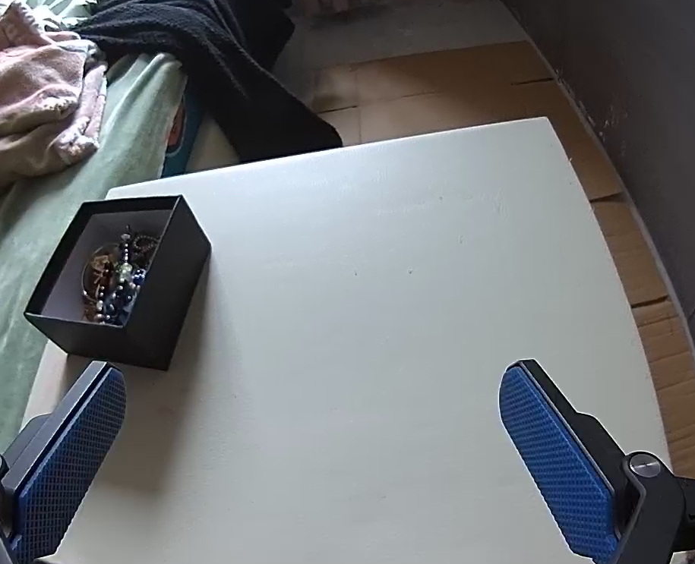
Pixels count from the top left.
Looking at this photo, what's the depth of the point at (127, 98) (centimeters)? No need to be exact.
56

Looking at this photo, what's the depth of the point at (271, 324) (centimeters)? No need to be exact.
31

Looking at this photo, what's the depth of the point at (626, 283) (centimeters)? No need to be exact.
73

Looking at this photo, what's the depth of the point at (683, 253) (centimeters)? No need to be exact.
65

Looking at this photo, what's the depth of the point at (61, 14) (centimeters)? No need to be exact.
84

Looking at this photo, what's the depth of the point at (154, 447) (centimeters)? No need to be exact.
27

